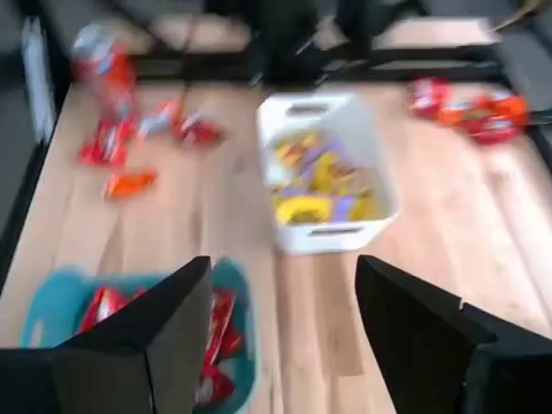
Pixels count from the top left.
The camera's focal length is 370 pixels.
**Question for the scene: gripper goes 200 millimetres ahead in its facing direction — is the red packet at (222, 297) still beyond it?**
Yes

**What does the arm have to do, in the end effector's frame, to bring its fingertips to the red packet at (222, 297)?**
Shift 4.5 centimetres to the left, 17.3 centimetres down and 24.1 centimetres forward.

